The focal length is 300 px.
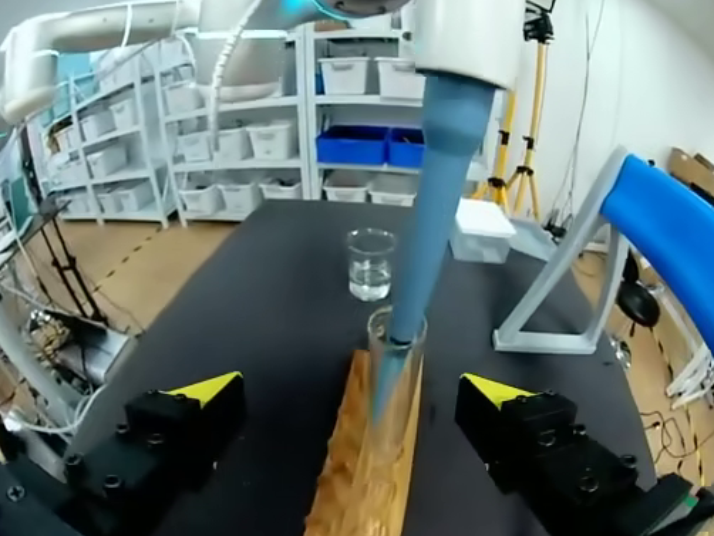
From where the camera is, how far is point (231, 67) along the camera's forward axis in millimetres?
224

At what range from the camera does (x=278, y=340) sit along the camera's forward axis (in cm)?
35.5

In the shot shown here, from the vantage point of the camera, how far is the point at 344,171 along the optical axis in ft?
6.808

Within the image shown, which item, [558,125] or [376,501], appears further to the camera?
[558,125]

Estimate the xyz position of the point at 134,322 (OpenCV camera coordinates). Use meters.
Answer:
(-1.272, 0.305, 1.354)

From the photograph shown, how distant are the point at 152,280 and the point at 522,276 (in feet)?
6.672

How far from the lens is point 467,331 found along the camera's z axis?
1.211 feet

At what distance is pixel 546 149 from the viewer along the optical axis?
6.252 feet

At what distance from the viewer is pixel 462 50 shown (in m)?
0.063

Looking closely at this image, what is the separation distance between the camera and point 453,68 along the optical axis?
64mm

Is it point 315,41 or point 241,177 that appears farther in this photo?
point 241,177

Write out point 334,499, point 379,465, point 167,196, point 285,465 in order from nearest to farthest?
point 379,465
point 334,499
point 285,465
point 167,196

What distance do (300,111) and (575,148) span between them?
2.100 meters

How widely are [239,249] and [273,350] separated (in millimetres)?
257

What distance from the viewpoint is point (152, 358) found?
1.020 ft

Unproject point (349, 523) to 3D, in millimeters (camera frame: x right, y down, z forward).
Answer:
(-4, 150, 128)

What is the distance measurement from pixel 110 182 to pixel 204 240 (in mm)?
1783

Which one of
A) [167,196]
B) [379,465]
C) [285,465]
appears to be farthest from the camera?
[167,196]

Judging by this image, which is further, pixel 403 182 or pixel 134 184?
pixel 134 184

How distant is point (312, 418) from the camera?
270 millimetres

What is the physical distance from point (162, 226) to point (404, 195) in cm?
208.3

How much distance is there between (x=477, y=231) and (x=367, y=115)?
1947 millimetres

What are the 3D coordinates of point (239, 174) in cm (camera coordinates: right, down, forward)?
(-93.7, -75.6, 219.9)
